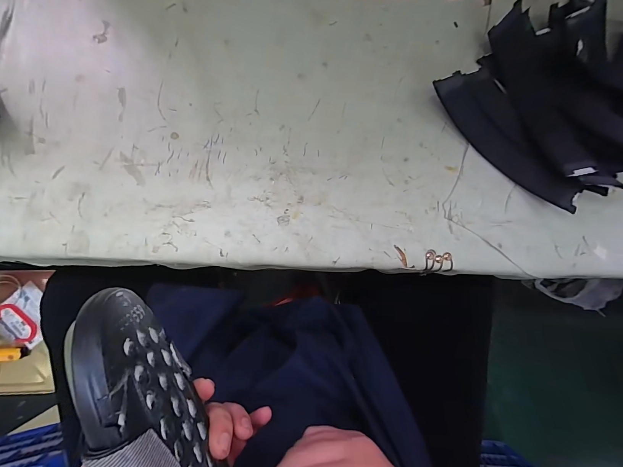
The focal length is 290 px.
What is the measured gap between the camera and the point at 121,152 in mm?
295

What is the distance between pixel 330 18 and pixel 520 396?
4.052 feet

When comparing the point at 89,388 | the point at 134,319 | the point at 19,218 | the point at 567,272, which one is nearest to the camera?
the point at 89,388

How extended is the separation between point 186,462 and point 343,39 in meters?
0.400

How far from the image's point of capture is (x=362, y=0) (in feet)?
1.110

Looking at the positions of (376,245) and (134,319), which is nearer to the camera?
(134,319)

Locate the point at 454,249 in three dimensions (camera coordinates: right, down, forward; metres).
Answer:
(0.150, 0.017, 0.306)

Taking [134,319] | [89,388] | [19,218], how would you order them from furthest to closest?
1. [19,218]
2. [134,319]
3. [89,388]

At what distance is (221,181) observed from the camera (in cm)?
30.0

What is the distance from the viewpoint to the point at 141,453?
14.1 centimetres

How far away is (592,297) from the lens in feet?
2.410

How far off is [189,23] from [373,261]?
12.74 inches

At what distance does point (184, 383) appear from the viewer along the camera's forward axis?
20.8 cm

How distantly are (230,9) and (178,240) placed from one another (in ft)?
0.850

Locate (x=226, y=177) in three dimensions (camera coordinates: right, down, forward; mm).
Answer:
(-88, -57, 301)

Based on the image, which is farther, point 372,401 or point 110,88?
point 372,401

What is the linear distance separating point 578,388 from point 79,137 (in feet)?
4.792

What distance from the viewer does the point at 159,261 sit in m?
0.289

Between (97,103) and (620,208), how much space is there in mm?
570

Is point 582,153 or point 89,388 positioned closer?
point 89,388

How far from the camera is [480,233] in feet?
1.021

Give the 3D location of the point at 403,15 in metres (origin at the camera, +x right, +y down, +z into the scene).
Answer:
(0.107, -0.254, 0.339)

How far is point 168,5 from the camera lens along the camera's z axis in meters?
0.318
